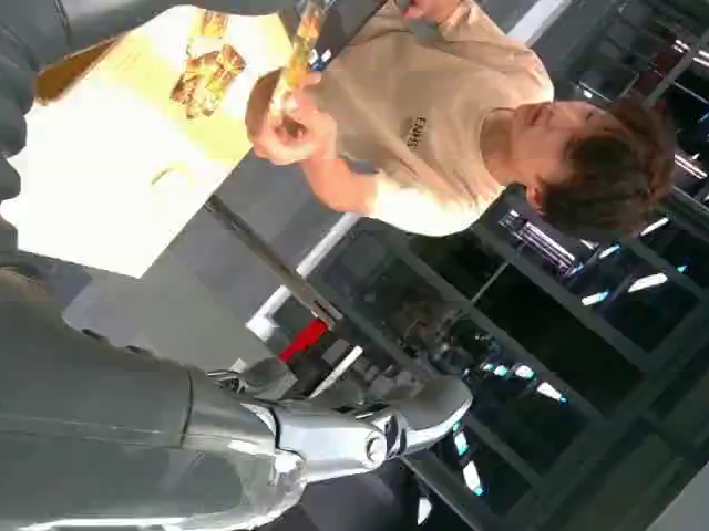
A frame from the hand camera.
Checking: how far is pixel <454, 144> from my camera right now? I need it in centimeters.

93.4

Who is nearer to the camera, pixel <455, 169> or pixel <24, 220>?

pixel <24, 220>

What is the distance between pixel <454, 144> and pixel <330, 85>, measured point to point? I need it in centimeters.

30.0

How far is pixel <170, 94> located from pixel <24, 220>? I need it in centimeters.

22.2

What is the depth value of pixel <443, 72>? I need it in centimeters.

94.7

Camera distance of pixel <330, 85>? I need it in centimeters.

102.3

